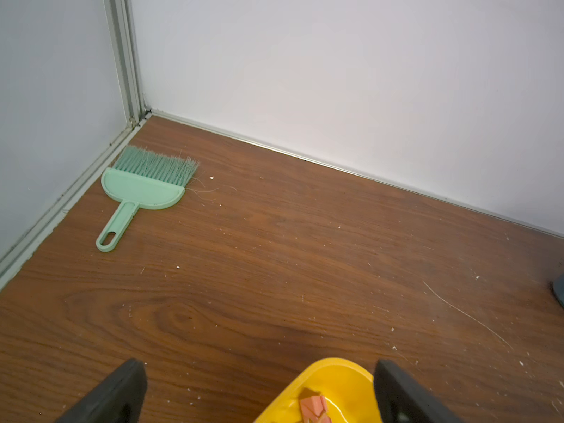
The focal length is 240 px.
For the pink clip seen at 313,406, what's the left/right correction for the gripper, in cm?
5.7 to the right
Determine whether the mint-green hand brush seen at 143,187 is within 10 cm of the end-effector fingertips. Write 1 for yes and 0 for no.
0
lateral/vertical alignment correction for the box seen at 331,377
Measure in cm.
7.4 to the right, 13.9 down
how far do the fingers have to go forward to get to the pink clip seen at 313,406
Measure in cm.
7.5
Is the box seen at 331,377 beyond where the jaws end up after a 4 cm advance along their pointing direction? Write 1 for yes and 0 for no.
1
